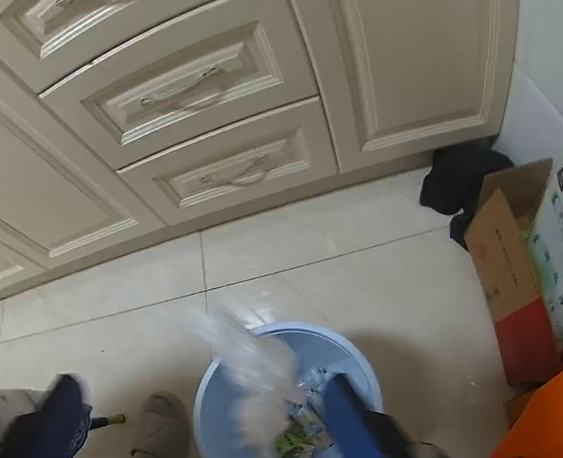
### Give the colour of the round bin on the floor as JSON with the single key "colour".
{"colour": "light blue"}

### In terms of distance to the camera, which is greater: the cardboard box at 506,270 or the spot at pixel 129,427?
spot at pixel 129,427

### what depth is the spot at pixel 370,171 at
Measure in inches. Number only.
30.5

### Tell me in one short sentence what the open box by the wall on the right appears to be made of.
It appears to be made of cardboard.

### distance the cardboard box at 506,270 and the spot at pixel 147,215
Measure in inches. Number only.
27.4

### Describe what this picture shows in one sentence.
Looking down at a tiled floor in front of cream panelled cabinets and drawers, the picture shows a round bin with rubbish in it, a blurry whitish item above it, and an open box and a black item by the wall on the right.

